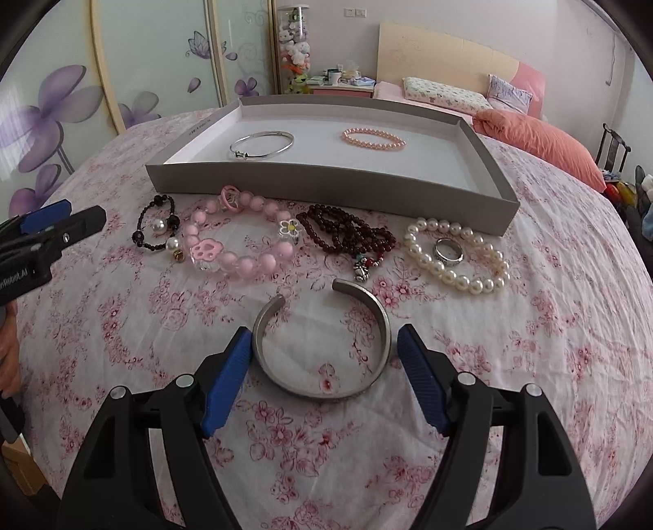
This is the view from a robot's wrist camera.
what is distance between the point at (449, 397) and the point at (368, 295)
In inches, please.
About 2.9in.
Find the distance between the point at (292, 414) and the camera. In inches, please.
It's 3.9in away.
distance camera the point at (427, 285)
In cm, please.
That's 14.2cm.
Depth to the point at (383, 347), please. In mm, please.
Estimated at 117mm.
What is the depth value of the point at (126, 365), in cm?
It's roughly 10.7cm from the lens.
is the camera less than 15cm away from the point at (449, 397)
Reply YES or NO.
YES
